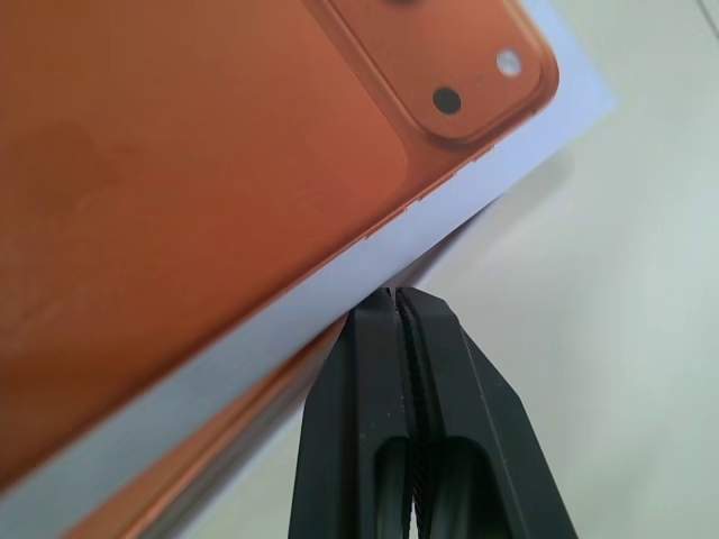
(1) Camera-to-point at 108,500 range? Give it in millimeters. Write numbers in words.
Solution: Seventy-four millimetres
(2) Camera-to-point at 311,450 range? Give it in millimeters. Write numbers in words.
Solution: Sixty millimetres
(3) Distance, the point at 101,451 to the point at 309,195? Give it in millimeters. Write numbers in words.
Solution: Sixty millimetres
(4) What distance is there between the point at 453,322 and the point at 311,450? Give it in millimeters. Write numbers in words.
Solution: Thirty-three millimetres
